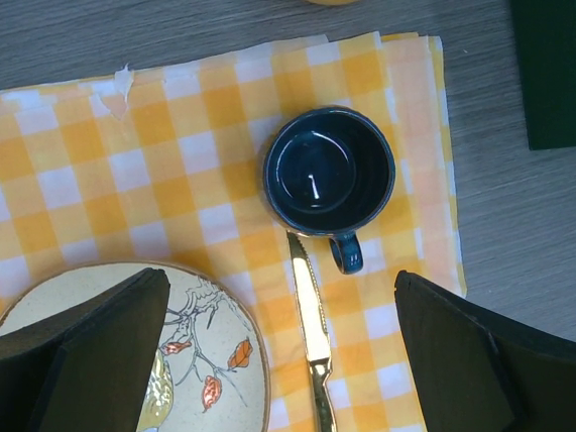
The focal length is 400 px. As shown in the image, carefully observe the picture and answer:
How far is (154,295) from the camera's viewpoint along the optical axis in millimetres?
132

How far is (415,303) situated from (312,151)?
177mm

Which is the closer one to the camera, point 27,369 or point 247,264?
point 27,369

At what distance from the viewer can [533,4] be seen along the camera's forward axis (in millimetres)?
272

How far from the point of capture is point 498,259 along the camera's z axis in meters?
0.311

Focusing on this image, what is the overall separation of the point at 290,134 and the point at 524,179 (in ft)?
0.625

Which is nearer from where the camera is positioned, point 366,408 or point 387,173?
point 387,173

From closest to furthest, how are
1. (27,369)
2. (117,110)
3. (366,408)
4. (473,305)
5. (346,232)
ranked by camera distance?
(27,369)
(473,305)
(346,232)
(117,110)
(366,408)

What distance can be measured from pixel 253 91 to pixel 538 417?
255 millimetres

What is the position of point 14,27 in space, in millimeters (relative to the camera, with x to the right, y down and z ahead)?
(-183, -126, 267)

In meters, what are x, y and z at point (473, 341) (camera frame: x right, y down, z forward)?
(0.041, 0.028, 0.087)

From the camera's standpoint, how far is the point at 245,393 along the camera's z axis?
0.945 feet

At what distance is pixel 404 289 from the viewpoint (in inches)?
5.38

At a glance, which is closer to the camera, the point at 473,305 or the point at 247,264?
the point at 473,305

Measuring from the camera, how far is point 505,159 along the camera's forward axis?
304 mm

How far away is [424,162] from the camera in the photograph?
29.3 cm

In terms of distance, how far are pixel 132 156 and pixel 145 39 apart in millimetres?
81

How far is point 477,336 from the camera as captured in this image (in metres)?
0.085

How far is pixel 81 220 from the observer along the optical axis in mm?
279

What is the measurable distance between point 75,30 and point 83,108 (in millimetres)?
52

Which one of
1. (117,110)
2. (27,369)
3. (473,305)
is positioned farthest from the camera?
(117,110)

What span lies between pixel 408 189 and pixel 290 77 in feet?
0.385

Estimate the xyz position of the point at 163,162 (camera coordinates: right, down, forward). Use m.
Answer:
(-0.087, -0.038, 0.279)
